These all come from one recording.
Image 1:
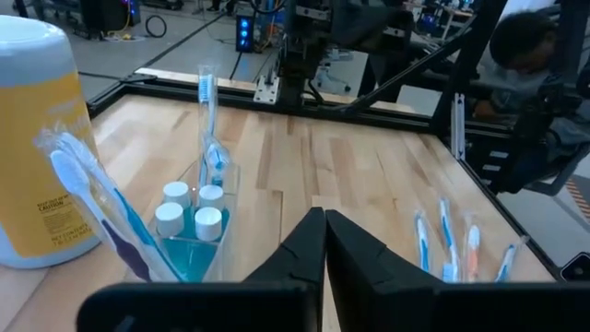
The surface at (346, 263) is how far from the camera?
75 mm.
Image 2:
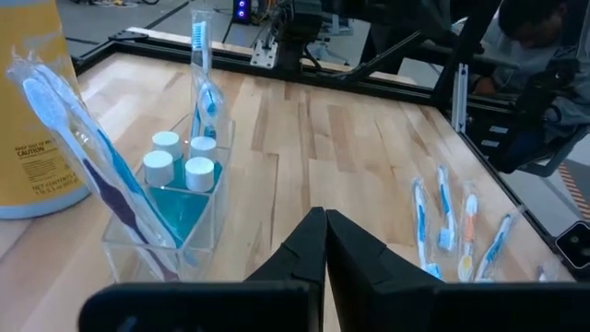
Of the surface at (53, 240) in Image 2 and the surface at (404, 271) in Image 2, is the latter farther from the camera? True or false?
False.
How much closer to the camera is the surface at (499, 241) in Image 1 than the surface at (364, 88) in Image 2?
241 mm.
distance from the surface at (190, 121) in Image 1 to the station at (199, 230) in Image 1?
390 mm.
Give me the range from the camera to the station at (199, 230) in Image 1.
252 mm.
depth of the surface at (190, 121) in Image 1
590 mm.
